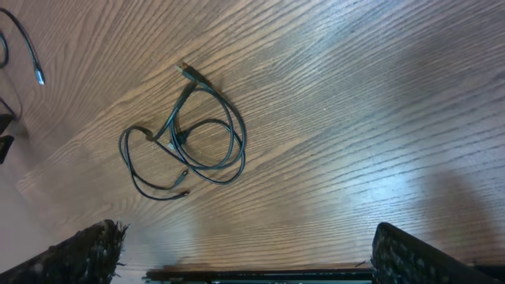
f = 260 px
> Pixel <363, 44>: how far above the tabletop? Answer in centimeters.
approximately 0.0 cm
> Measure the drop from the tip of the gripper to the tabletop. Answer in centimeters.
approximately 20.9 cm
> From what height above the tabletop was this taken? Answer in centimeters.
approximately 27.0 cm
